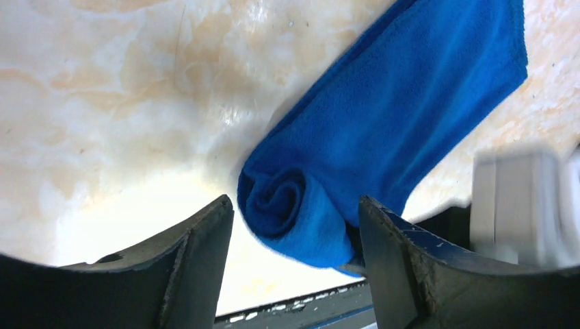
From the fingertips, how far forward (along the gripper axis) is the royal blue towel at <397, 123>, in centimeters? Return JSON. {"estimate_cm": 7.8}
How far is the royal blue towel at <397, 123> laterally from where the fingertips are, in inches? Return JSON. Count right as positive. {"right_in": 2.9}
